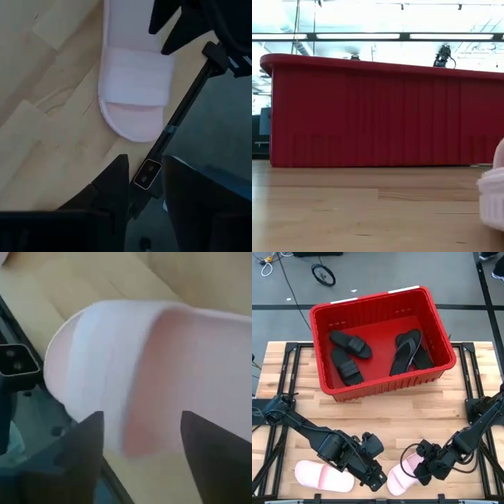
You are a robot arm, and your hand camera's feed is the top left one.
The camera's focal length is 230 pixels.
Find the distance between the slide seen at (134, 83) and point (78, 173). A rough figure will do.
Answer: 0.16 metres or so.
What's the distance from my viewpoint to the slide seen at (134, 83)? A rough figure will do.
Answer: 0.35 metres.
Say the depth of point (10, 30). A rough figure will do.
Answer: The depth is 0.29 metres.
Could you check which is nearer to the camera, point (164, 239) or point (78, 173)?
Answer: Point (78, 173), by the look of it.
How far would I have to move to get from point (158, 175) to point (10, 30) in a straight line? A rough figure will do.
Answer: approx 0.28 metres
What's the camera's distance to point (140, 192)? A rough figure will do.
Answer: Looks like 0.33 metres.
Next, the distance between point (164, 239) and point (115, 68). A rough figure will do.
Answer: It comes to 1.16 metres.
